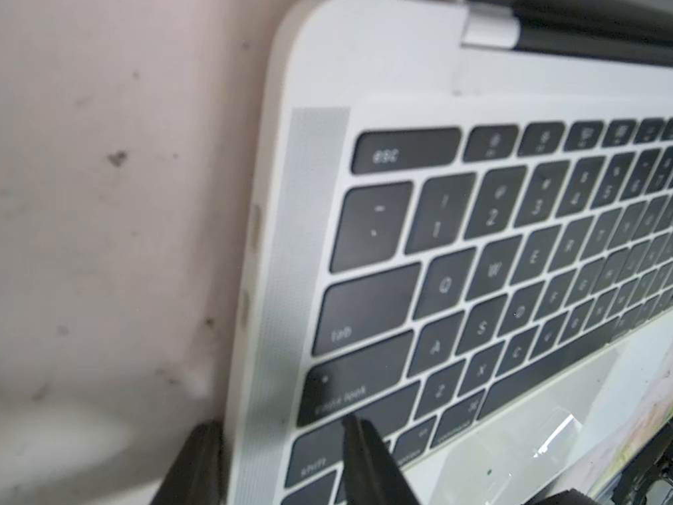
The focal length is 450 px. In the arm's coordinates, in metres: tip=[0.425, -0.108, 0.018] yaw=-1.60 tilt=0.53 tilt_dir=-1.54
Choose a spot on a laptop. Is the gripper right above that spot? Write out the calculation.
Laptop: pixel (536, 106)
Going straight down, the gripper lands at: (282, 447)
Gap right in the image ≈ 0.056 m
Gap up in the image ≈ 0.063 m
Image right, in the arm's axes = (cos(yaw), sin(yaw)) = (cos(-1.60), sin(-1.60)) = (-0.029, -1.000)
Image up, in the arm's axes = (-sin(yaw), cos(yaw)) = (1.000, -0.029)
Move = gap right × image right + gap up × image up = 0.056 × (-0.029, -1.000) + 0.063 × (1.000, -0.029) = (0.061, -0.058) m
Goal = tip + move = (0.425, -0.108) + (0.061, -0.058) = (0.486, -0.166) m
Distance to move = √(0.061² + (-0.058)²) = 0.084 m
Lined up (within 0.02 m)? 0.084 ≥ 0.02, so no
